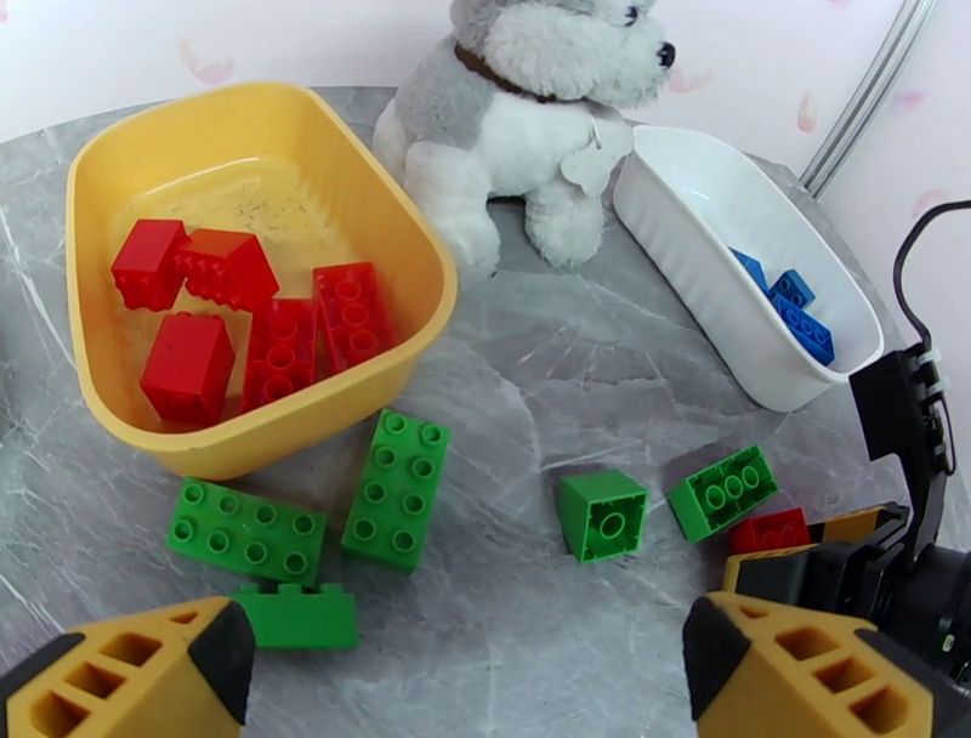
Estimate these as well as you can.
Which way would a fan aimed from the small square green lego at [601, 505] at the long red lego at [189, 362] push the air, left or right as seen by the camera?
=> Left.
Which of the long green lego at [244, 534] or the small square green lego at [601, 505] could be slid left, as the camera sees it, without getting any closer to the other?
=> The long green lego.
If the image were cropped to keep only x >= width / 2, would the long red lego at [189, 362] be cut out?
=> Yes.
